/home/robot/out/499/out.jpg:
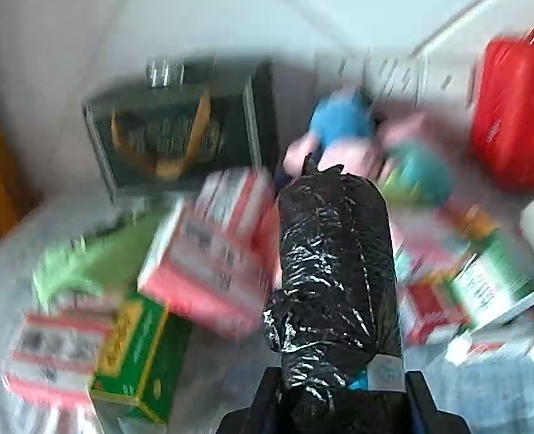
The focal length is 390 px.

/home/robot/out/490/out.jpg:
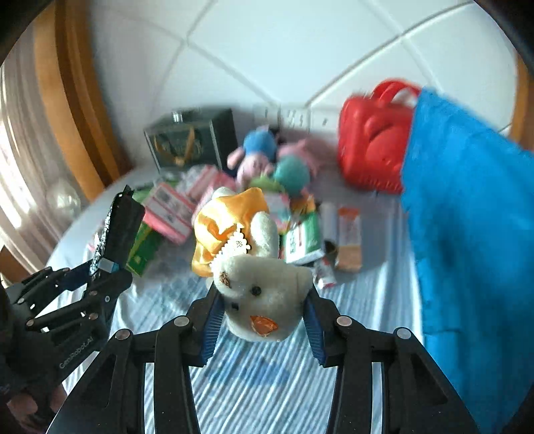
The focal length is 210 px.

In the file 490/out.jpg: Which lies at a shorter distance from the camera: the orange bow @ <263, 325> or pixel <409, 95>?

The orange bow @ <263, 325> is nearer the lens.

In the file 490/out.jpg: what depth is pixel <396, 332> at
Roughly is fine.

7 cm, roughly.

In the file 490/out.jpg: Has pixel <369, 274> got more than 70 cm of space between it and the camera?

no

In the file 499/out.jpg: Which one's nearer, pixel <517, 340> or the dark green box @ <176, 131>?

Looks like pixel <517, 340>.

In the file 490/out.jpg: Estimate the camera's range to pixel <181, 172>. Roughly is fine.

Approximately 59 cm.

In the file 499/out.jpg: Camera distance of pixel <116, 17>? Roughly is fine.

Pixel <116, 17> sits about 51 cm away.

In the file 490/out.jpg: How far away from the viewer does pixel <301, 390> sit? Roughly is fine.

23 cm, roughly.

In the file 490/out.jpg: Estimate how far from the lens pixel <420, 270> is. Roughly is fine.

Roughly 29 cm.

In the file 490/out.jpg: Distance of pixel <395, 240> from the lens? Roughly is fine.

It's roughly 38 cm from the lens.

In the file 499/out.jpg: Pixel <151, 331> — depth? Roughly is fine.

Maybe 34 cm.

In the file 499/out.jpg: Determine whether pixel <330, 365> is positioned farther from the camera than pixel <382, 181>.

no

